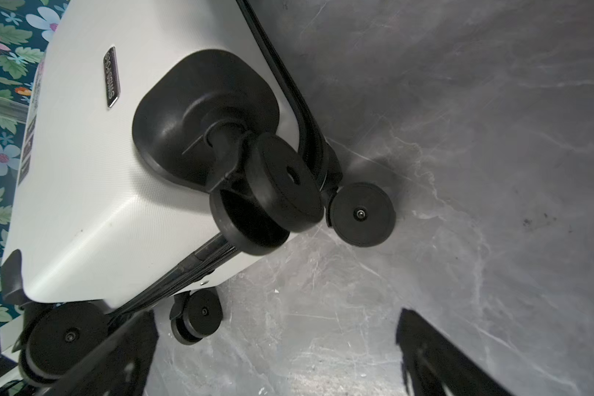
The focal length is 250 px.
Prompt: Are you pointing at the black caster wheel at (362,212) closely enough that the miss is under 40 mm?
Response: No

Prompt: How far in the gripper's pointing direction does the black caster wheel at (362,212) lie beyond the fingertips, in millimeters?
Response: 135

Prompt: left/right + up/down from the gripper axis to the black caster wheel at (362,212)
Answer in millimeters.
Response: 86 right, then 42 down

